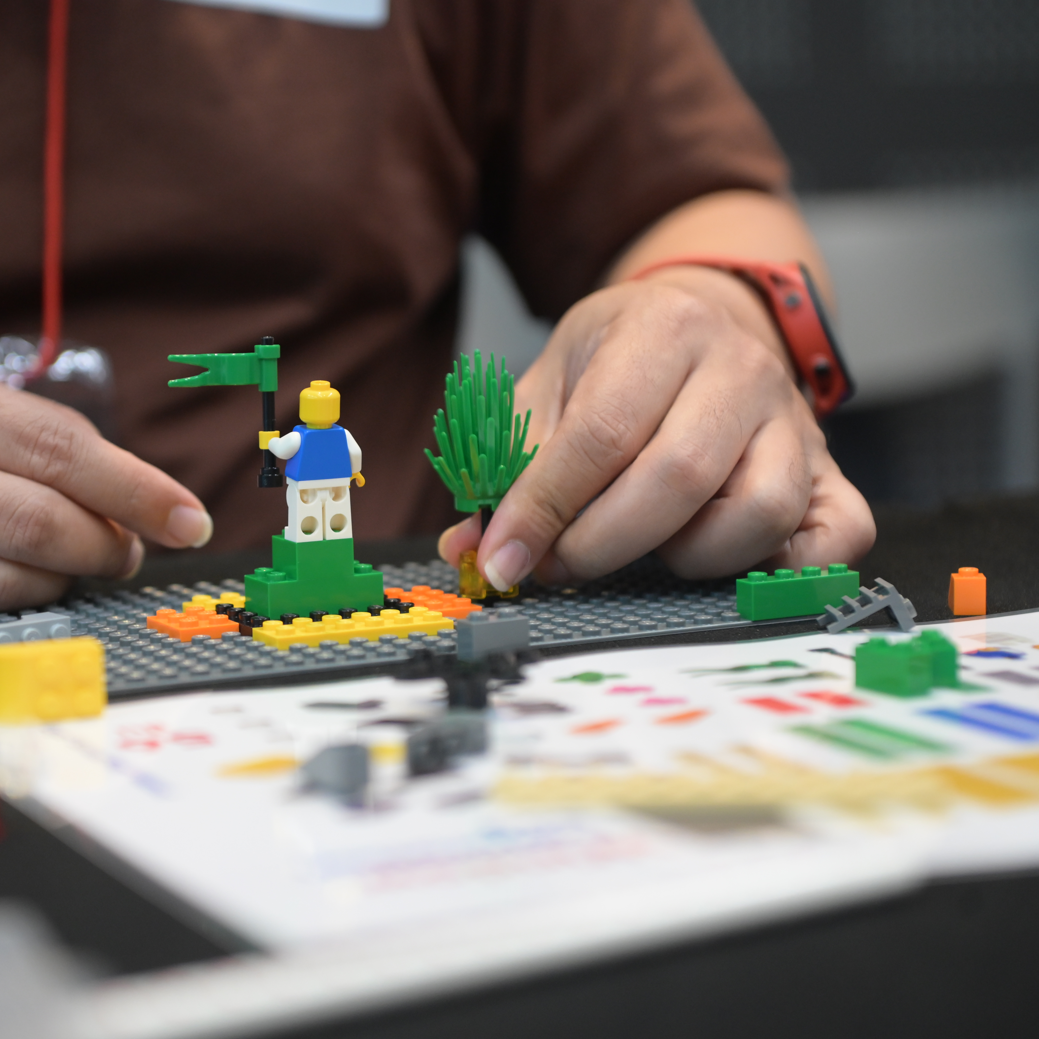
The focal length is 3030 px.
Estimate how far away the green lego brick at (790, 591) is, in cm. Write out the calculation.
Edge pixels: (736, 598), (860, 585)
True span ≈ 3.2 cm
Span in pixels = √((860 - 736)² + (598 - 585)²) = 125 px
Depth = focal length × true span / span in pixels = 3030 × 3.2 / 125 = 77.6 cm
